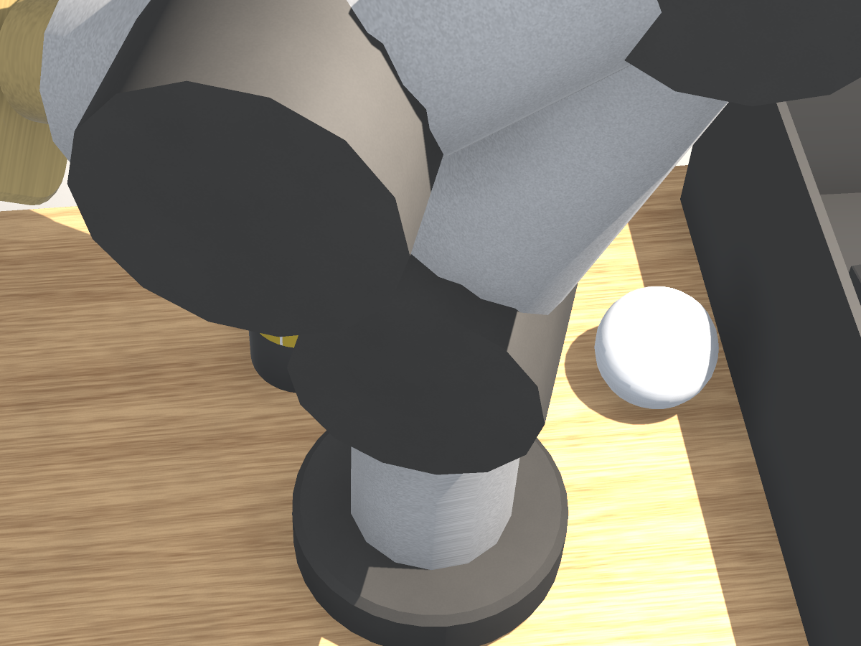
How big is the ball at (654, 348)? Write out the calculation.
Physical span ≈ 6.5 cm
Opposite edges: (605, 381), (707, 313)
Span in pixels = √((707 - 605)² + (381 - 313)²) = 123 px
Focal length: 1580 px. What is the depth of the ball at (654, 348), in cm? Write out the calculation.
Depth = focal length × physical span / span in pixels = 1580 × 6.5 / 123 = 83.5 cm
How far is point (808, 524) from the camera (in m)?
0.78
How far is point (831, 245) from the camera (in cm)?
72.8
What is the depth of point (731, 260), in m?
0.88
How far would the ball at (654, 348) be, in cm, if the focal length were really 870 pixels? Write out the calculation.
Depth = focal length × physical span / span in pixels = 870 × 6.5 / 123 = 46.0 cm
